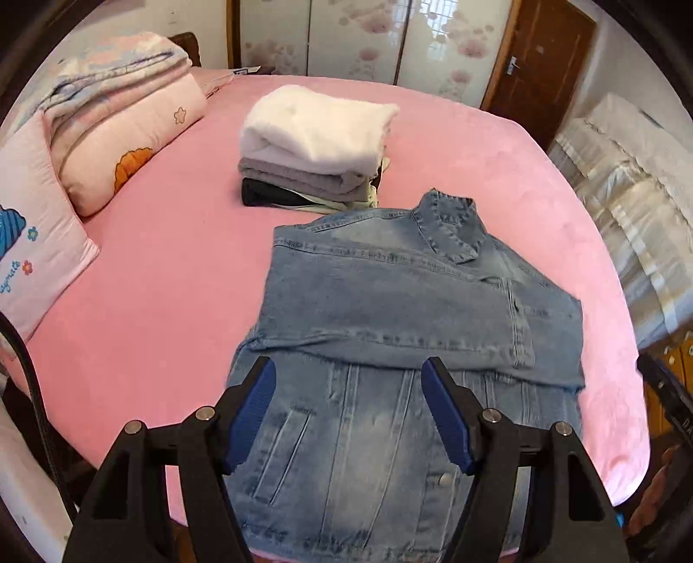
What's the distance from my viewpoint to the denim jacket located at (390, 329)? Answer in a sentence.
Relative to the camera, the denim jacket located at (390, 329) sits at a depth of 34.8 cm.
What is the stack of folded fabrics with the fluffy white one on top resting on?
The pink bed surface
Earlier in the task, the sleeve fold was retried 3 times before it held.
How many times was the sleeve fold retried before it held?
3 times
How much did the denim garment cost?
The photo can't show what the denim garment cost.
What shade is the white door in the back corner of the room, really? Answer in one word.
Brown
What distance is point (296, 329) from the camera at? Answer in a sentence.
The range from the camera to point (296, 329) is 33.1 cm.
Of point (270, 73) and point (462, 368), which sits deeper in the scene? Answer in a sentence.
Of the two, point (270, 73) and point (462, 368), the farther is point (270, 73).
